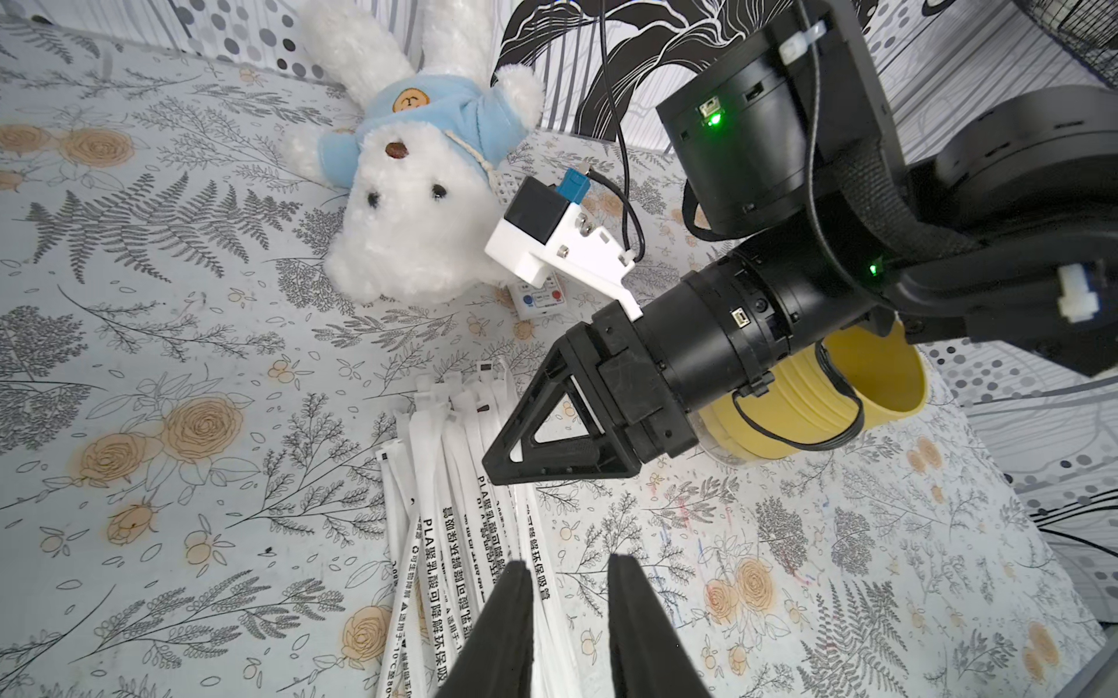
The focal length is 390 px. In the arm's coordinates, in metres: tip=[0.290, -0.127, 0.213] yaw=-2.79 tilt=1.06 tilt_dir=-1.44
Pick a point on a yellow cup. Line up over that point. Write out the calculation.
Yellow cup: at (801, 410)
Spot straight below the gripper: (455, 594)
Offset right in the image ≈ 0.214 m
Offset up in the image ≈ 0.107 m
Image right, in the arm's axes = (cos(yaw), sin(yaw)) = (cos(-2.79), sin(-2.79)) = (-0.939, -0.344)
Image up, in the arm's axes = (-sin(yaw), cos(yaw)) = (0.344, -0.939)
Move = offset right * image right + offset up * image up = 0.214 * (-0.939, -0.344) + 0.107 * (0.344, -0.939) = (-0.164, -0.174) m
New position = tip + move = (0.290, -0.127) + (-0.164, -0.174) = (0.126, -0.301) m
Length of the move = sqrt((-0.164)^2 + (-0.174)^2) = 0.239 m
Lined up to begin with (within 0.02 m)? 0.239 >= 0.02, so no
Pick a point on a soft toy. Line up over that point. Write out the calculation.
Soft toy: at (440, 127)
Spot straight below the gripper: (455, 594)
Offset right in the image ≈ -0.067 m
Offset up in the image ≈ 0.291 m
Image right, in the arm's axes = (cos(yaw), sin(yaw)) = (cos(-2.79), sin(-2.79)) = (-0.939, -0.344)
Image up, in the arm's axes = (-sin(yaw), cos(yaw)) = (0.344, -0.939)
Move = offset right * image right + offset up * image up = -0.067 * (-0.939, -0.344) + 0.291 * (0.344, -0.939) = (0.163, -0.250) m
New position = tip + move = (0.290, -0.127) + (0.163, -0.250) = (0.453, -0.377) m
Length of the move = sqrt(0.163^2 + (-0.250)^2) = 0.298 m
Lined up to begin with (within 0.02 m)? 0.298 >= 0.02, so no
